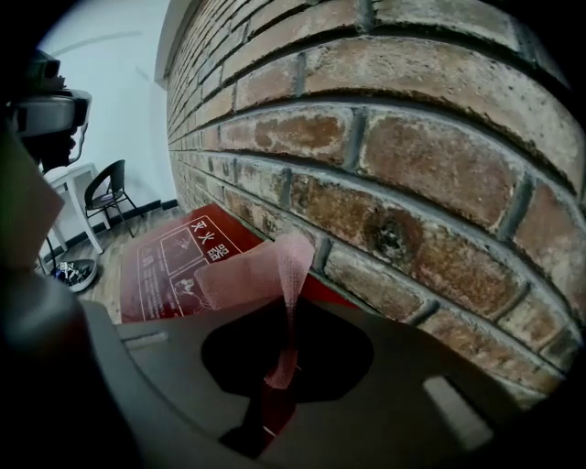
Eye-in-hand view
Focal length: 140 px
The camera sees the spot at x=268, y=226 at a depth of 20 cm.
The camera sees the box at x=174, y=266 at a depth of 13 cm.
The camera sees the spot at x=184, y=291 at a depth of 11 cm.
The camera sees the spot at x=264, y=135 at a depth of 14 cm.
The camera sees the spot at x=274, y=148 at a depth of 14 cm.
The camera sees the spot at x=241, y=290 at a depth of 12 cm.
